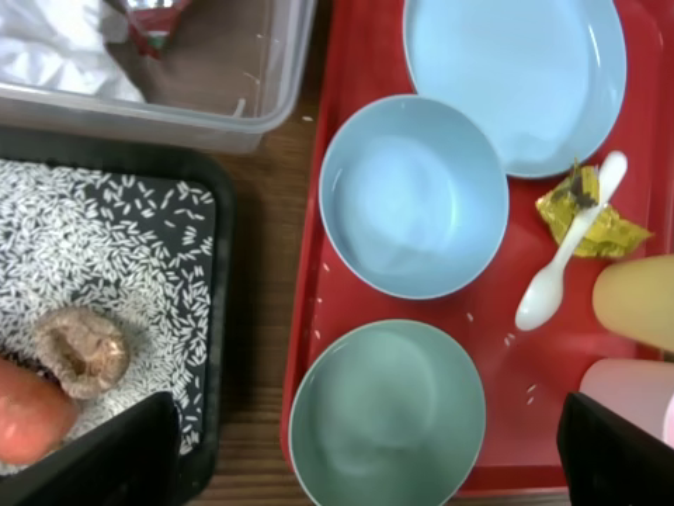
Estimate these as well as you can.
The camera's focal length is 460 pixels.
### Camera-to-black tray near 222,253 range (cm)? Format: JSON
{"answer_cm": 27.0}

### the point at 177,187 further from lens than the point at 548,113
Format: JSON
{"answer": false}

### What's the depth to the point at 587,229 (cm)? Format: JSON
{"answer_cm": 33.3}

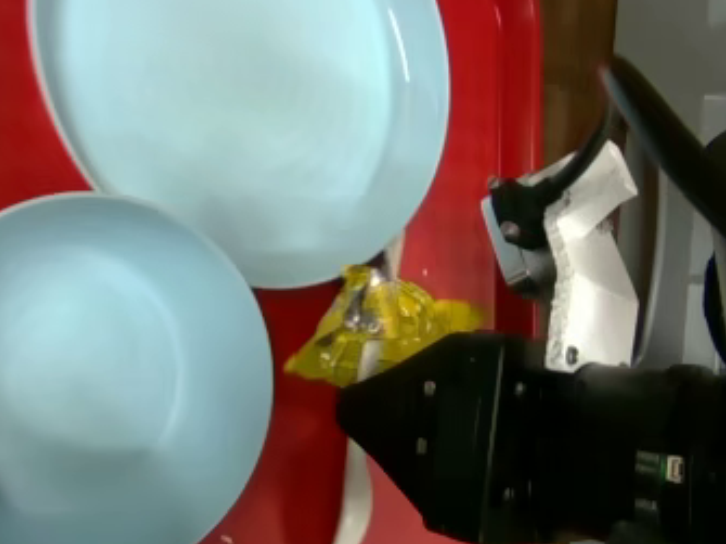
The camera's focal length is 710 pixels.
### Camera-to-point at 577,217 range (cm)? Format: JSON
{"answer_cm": 25.2}

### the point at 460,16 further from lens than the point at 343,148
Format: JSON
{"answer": true}

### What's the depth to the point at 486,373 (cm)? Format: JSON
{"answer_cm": 22.3}

